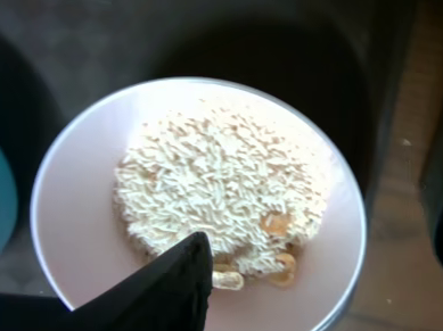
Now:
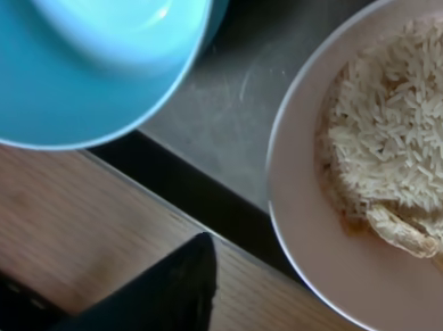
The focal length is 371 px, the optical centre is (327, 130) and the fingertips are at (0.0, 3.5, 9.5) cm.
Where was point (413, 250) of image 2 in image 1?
[232, 286]
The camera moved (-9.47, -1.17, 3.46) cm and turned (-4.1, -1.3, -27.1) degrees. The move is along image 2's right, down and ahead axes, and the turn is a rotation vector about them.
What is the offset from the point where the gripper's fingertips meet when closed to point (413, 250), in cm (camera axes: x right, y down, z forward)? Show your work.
Same point in image 1: (232, 286)
Lens distortion: small
With the camera's turn undone = (232, 286) rotated by (4.1, 1.3, 27.1) degrees = (190, 200)
Shift in x = 190 - 413 = -223 px
Pixels from centre = 190 - 327 = -137 px
Depth = (focal length * move right - pixels from centre * move ahead) / shift = (371 * (-9.47) - (-137) * 3.46) / (-223) = (-3513.37 - (-474.02)) / (-223) = -3039.35 / (-223) = 13.6 cm
Right of the camera = (x - centre x) * depth / focal length = (413 - 327) * 13.6 / 371 = 3.2 cm
Down from the camera = (y - centre y) * depth / focal length = (250 - 130) * 13.6 / 371 = 4.4 cm
From the fingertips = (right, down, depth) - fingertips = (3.2, 4.4, 13.6) - (0.0, 3.5, 9.5) = (3.2, 0.9, 4.1) cm
Between the fingers? no
